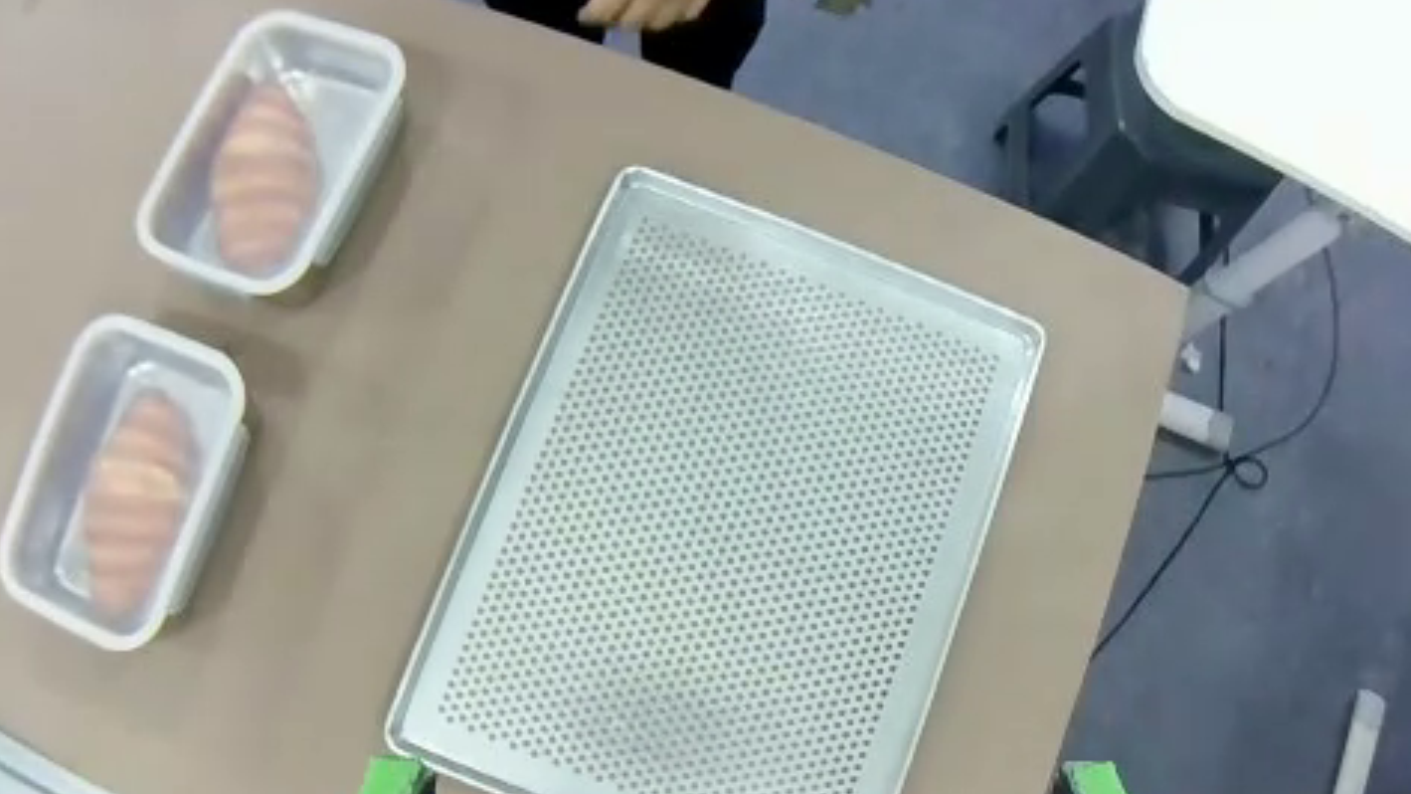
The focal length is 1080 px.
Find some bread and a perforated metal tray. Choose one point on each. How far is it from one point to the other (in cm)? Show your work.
Bread: pixel (264, 180), depth ≈ 67.5 cm
Perforated metal tray: pixel (690, 628), depth ≈ 65.7 cm
Offset across the image ≈ 42.0 cm
Depth offset = 67.5 - 65.7 = 1.8 cm
Total distance = √(offset across the image² + depth offset²) = √(42.0² + 1.8²) = 42.0 cm
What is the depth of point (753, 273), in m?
0.70
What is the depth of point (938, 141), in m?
1.73
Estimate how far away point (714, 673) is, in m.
0.65
